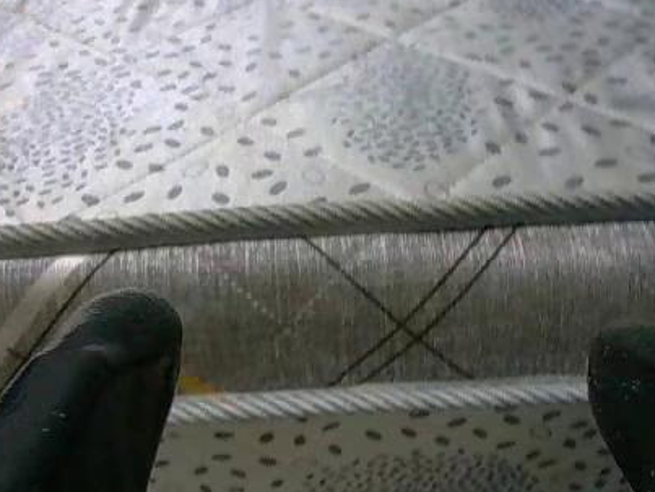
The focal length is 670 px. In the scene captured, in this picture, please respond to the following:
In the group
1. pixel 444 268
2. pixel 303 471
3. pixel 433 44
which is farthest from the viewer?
pixel 433 44

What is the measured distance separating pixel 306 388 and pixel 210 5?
0.809ft

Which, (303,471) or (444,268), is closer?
(444,268)

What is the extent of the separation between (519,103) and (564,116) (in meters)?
0.021

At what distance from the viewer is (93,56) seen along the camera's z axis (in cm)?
35.9

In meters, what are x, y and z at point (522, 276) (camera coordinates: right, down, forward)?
(0.069, 0.011, 0.234)

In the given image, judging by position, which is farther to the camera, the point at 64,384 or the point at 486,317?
the point at 486,317

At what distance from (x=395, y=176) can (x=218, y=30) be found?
0.543 feet

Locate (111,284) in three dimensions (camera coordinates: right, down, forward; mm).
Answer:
(-79, 15, 244)

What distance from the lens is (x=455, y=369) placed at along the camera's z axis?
24.7cm

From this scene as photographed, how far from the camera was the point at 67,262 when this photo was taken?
0.245 meters

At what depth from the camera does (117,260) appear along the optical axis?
24.4cm

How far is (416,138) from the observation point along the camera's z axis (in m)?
0.277

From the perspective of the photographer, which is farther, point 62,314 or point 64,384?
point 62,314

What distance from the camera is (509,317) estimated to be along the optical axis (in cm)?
23.7

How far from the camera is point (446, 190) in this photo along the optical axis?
0.252m

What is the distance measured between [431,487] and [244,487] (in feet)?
0.285

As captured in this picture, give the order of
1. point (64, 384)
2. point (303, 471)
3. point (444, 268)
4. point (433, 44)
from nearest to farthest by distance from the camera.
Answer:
point (64, 384) < point (444, 268) < point (303, 471) < point (433, 44)

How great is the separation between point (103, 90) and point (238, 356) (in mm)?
159

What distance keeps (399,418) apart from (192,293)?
0.095m

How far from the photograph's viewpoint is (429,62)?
326mm

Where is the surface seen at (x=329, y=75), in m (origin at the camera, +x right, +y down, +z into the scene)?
(0.001, -0.080, 0.323)

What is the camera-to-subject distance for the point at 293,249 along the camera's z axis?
24.0 cm
